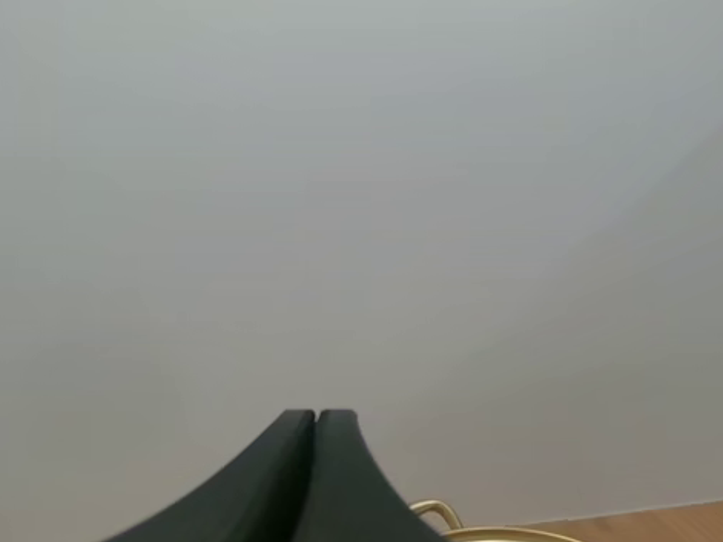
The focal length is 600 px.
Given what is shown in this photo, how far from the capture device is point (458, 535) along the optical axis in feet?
1.238

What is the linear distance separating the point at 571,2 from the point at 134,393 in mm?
456

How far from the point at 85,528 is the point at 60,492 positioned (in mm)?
39

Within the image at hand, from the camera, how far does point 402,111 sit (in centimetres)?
44.9

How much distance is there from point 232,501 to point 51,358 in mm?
467

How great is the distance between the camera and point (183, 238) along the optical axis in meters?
0.465

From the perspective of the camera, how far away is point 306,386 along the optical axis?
48.9 centimetres

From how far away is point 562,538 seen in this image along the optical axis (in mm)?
359

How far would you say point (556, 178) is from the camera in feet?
1.510

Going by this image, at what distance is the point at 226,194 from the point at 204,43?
109 mm

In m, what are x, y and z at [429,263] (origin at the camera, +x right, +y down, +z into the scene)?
(0.054, -0.006, 0.472)

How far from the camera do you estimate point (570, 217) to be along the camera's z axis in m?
0.466

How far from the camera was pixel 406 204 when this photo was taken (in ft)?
1.518

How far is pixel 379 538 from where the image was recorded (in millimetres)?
67

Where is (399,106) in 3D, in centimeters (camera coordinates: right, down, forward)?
(2.9, -12.3, 44.8)

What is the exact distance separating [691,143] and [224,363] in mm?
408

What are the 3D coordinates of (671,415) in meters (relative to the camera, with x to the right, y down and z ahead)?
(0.266, 0.124, 0.497)

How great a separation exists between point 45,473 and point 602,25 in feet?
1.873
